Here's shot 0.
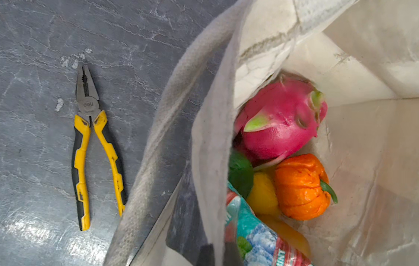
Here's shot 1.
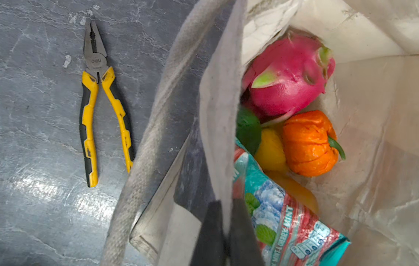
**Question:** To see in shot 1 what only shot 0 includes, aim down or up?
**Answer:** Up.

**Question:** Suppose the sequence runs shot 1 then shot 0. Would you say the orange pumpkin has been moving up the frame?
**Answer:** No.

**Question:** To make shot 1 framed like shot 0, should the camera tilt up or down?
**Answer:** Up.

